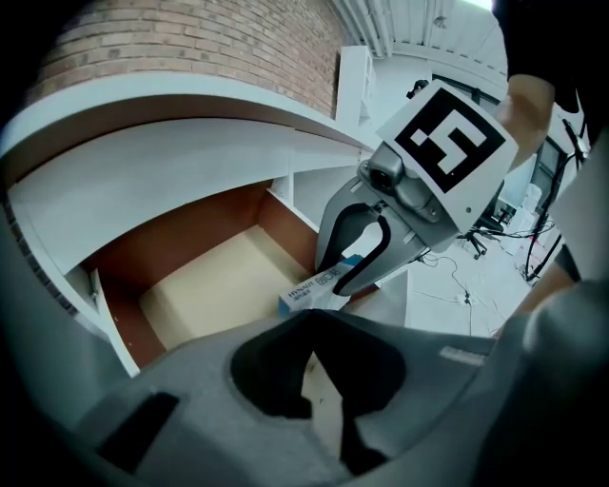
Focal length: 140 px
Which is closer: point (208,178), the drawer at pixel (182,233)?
Should be point (208,178).
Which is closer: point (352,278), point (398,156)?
Should be point (398,156).
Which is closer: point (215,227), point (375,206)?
Should be point (375,206).
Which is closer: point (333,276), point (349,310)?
Should be point (333,276).
